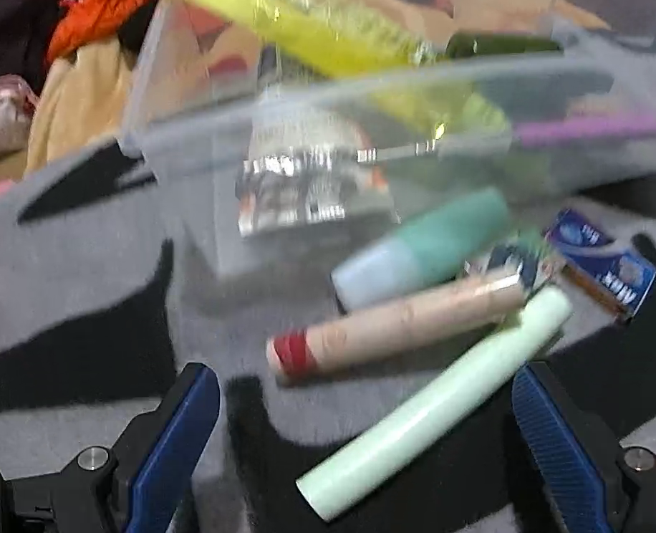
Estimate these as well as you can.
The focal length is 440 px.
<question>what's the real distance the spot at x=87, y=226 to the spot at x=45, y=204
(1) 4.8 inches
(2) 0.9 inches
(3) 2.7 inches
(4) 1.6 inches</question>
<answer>(4) 1.6 inches</answer>
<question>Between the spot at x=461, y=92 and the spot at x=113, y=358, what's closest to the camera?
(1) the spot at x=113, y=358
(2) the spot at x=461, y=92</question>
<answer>(2) the spot at x=461, y=92</answer>
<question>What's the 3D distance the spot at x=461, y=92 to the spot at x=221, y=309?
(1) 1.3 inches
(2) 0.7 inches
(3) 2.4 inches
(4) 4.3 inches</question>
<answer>(4) 4.3 inches</answer>
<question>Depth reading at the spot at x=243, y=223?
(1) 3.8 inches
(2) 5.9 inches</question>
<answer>(2) 5.9 inches</answer>
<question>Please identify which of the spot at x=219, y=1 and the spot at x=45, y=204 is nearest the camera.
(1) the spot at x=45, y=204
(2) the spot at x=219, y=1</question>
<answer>(2) the spot at x=219, y=1</answer>
